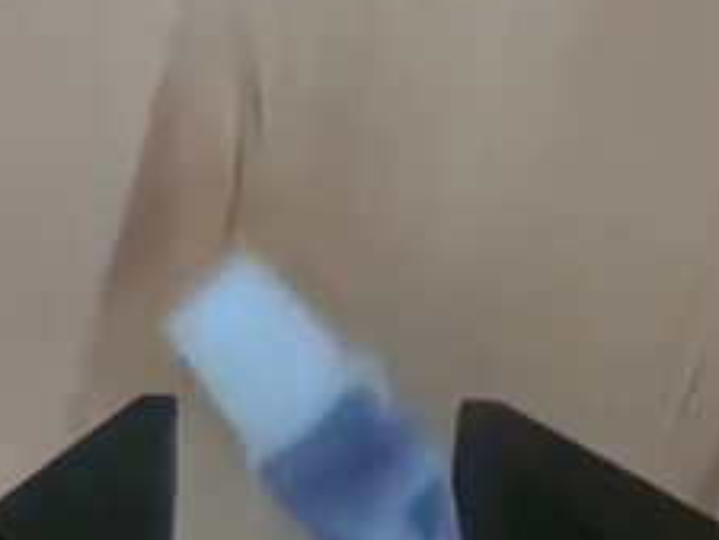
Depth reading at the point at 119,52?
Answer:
14.2 cm
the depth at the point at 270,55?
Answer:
14.3 cm
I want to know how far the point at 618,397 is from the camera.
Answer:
15.1 cm
